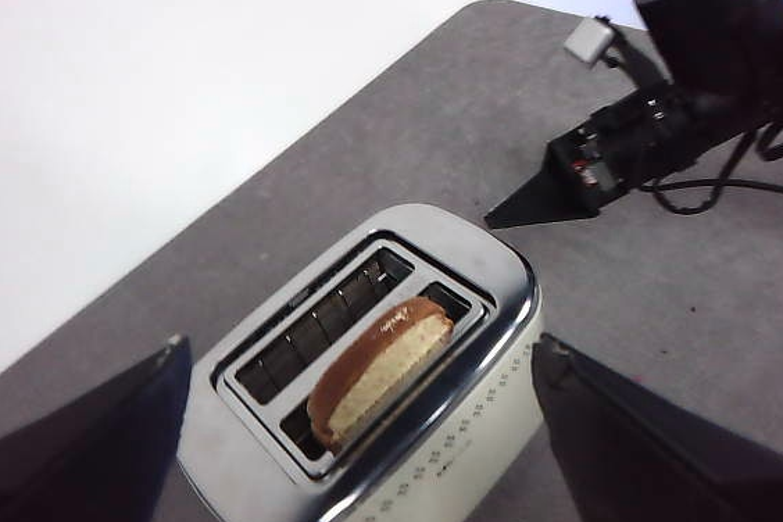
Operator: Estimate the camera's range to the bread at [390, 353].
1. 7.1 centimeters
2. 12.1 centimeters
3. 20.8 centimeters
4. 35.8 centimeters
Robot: 4
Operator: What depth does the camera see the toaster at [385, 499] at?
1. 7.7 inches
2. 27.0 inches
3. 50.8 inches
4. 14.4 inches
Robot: 4
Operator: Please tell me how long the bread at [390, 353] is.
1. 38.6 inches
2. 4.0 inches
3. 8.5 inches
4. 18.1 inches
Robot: 2
